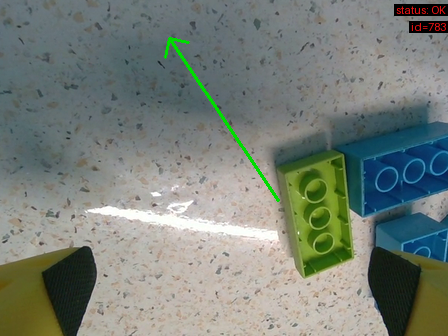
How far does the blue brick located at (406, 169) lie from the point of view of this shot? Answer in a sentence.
The distance from the camera to the blue brick located at (406, 169) comes out to 5.8 inches.

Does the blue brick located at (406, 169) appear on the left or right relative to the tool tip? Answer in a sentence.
To grasp the blue brick located at (406, 169), the jaws have to slide right.

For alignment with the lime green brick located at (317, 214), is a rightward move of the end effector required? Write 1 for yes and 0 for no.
1

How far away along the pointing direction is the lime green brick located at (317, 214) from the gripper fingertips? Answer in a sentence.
The lime green brick located at (317, 214) lies ahead of the gripper tips, along the gripper axis, by 2.2 inches.

